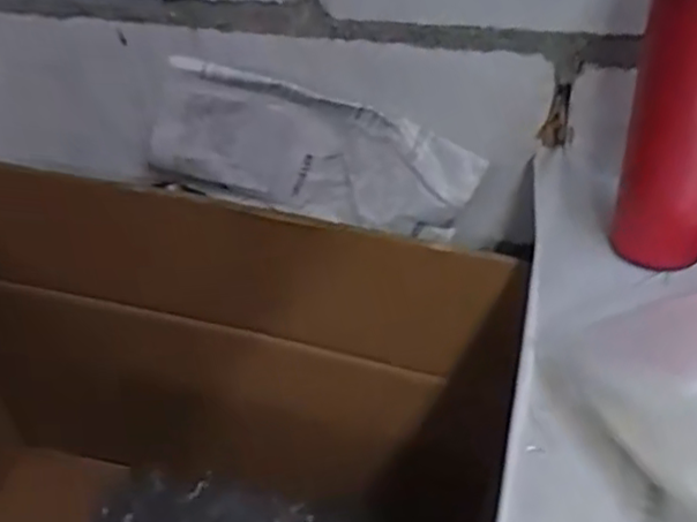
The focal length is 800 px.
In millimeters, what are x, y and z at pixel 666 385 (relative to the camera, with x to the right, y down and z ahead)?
(169, 66, 423)

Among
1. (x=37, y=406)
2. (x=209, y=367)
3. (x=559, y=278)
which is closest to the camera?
(x=559, y=278)

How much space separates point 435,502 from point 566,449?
40.5 centimetres

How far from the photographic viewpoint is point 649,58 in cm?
48.9

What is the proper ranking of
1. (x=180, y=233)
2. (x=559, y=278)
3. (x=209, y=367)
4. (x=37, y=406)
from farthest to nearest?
1. (x=37, y=406)
2. (x=209, y=367)
3. (x=180, y=233)
4. (x=559, y=278)

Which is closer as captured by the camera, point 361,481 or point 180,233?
point 180,233

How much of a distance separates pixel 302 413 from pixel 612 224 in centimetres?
37.6

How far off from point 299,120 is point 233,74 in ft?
0.226

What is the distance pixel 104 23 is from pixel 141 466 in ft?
1.645

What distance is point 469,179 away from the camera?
0.684 metres

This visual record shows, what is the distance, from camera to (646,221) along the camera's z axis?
1.792 ft

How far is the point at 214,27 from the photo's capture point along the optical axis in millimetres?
650

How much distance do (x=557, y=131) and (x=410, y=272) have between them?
0.169 meters

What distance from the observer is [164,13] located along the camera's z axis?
0.674m

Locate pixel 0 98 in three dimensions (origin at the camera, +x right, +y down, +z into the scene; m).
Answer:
(-0.327, -0.153, 0.751)

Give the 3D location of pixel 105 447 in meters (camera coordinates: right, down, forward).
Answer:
(-0.279, 0.215, 0.917)

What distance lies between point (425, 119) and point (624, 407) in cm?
31.7

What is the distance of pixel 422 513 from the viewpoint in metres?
0.829

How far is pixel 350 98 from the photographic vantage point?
2.121 ft

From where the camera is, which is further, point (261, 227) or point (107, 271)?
point (107, 271)

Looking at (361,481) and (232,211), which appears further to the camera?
(361,481)

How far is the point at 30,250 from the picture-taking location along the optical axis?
0.771 meters

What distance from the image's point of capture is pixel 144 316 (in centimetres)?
78.6
